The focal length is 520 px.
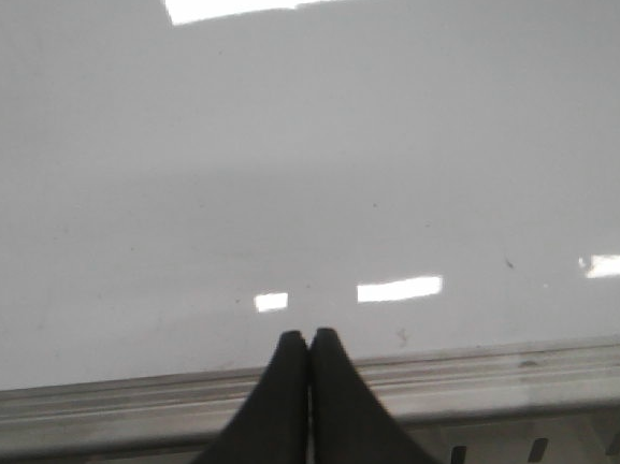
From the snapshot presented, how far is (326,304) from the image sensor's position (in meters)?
0.166

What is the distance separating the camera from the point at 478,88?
16.8 cm

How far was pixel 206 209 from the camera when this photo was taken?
0.167m

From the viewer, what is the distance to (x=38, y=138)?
16.8cm

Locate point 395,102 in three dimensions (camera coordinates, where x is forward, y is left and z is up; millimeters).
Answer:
(168, -27, 41)

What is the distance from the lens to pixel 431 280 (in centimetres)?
16.6

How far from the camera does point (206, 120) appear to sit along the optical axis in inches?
6.62

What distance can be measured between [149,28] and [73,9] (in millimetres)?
25

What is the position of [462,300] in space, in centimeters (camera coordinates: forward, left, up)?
(16.5, -4.8, -2.1)

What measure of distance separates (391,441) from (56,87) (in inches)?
6.02

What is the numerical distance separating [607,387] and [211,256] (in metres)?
0.126

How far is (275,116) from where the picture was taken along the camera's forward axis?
6.62 inches

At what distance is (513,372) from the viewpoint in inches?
6.35

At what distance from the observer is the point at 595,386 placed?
160 mm

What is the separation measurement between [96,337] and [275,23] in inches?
4.51

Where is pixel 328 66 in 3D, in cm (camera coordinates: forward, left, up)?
(16.9, -0.6, 5.3)

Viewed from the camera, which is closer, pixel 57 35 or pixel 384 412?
pixel 384 412

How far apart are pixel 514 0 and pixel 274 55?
0.258 ft

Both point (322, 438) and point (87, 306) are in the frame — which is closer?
point (322, 438)

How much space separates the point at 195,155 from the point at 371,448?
0.392 feet
